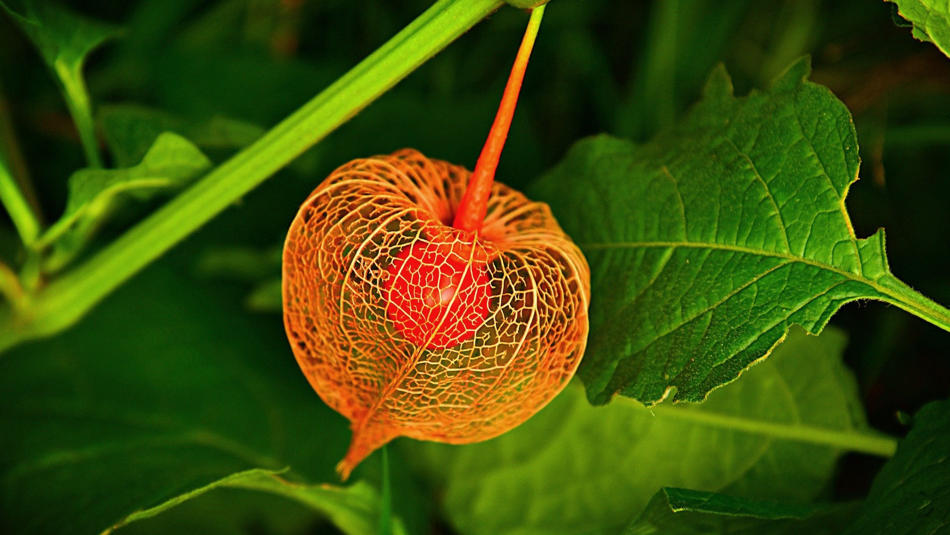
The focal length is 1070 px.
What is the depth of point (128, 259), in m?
0.184
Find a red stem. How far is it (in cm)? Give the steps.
Position in the image: (496, 137)
Opposite edges: (465, 229), (542, 6)
Apparent size = sqrt((542 - 465)^2 + (229 - 6)^2) = 236 px
Actual size: about 3.4 cm
Depth = focal length * actual size / apparent size = 1070 * 3.4 / 236 = 15.4 cm
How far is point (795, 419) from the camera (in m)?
0.195
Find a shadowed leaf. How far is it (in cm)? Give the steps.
Position in the image: (152, 123)
Opposite edges: (103, 131), (262, 133)
Apparent size = sqrt((262 - 103)^2 + (133 - 131)^2) = 159 px
Actual size: about 2.9 cm
Depth = focal length * actual size / apparent size = 1070 * 2.9 / 159 = 19.5 cm
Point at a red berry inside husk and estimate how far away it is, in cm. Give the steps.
Position in the image: (437, 294)
Opposite edges: (399, 252), (474, 335)
Apparent size = sqrt((474 - 399)^2 + (335 - 252)^2) = 112 px
Actual size: about 1.6 cm
Depth = focal length * actual size / apparent size = 1070 * 1.6 / 112 = 15.3 cm
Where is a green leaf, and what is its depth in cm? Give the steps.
Position in the image: (118, 186)
Opposite edges: (39, 242), (193, 145)
Apparent size = sqrt((193 - 39)^2 + (242 - 145)^2) = 182 px
Actual size: about 3.0 cm
Depth = focal length * actual size / apparent size = 1070 * 3.0 / 182 = 17.6 cm
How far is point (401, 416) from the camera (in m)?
0.160
